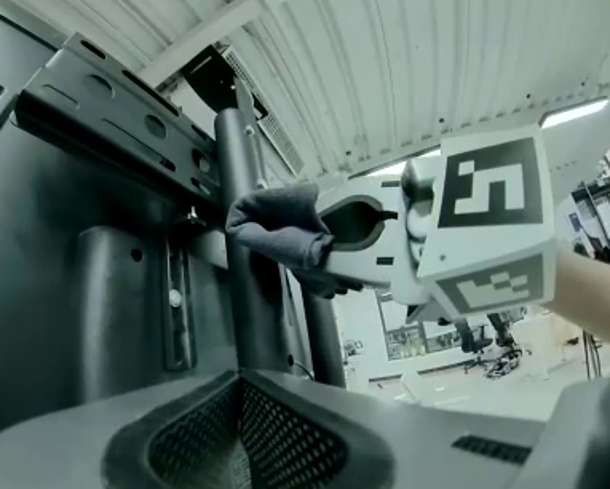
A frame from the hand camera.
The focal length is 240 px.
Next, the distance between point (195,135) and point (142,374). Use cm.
26.6 cm
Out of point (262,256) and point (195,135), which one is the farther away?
point (195,135)
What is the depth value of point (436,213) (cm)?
13.2 cm
